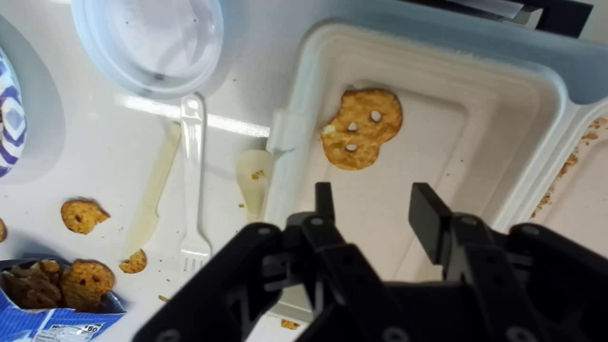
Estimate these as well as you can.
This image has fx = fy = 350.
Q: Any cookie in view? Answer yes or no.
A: Yes.
